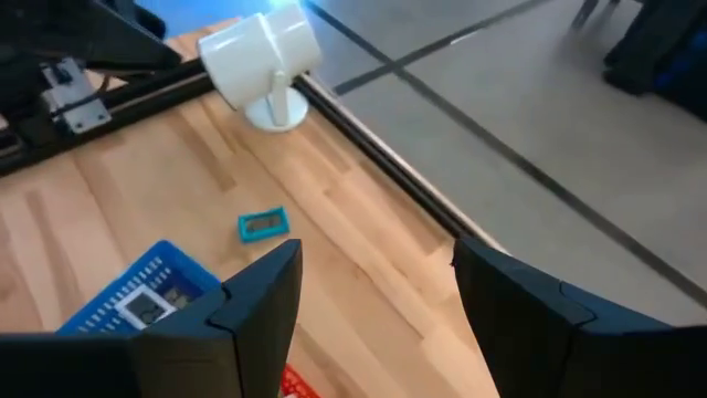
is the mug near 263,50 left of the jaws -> yes
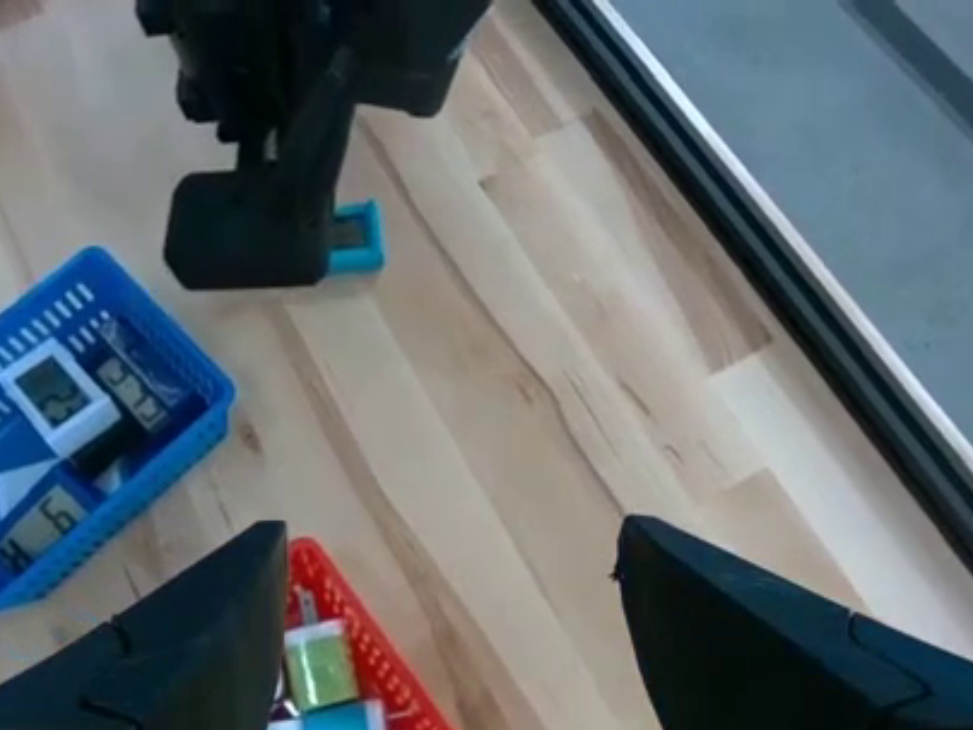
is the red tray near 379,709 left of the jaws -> yes
